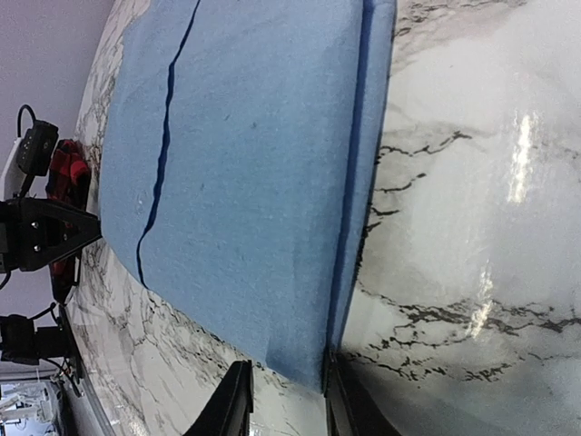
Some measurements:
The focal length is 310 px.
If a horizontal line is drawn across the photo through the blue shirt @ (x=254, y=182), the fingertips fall below it.
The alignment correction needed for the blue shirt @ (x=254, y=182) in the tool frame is 1.2 cm left and 4.5 cm up.
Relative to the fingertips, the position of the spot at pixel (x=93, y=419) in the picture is lower.
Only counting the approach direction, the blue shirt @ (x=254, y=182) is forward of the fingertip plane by 5.7 cm.
